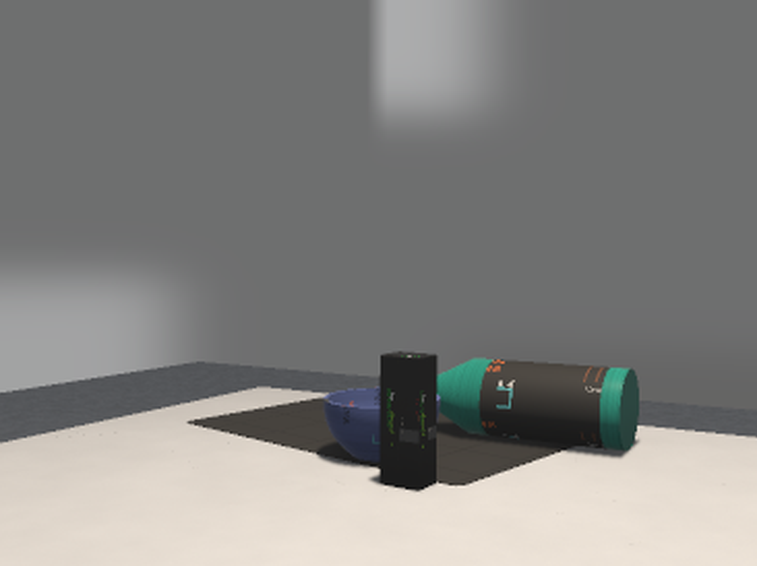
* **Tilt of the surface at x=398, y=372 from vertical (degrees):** 0 deg
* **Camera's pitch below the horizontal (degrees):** 2 deg
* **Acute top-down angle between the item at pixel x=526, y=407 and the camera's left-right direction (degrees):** 31 deg
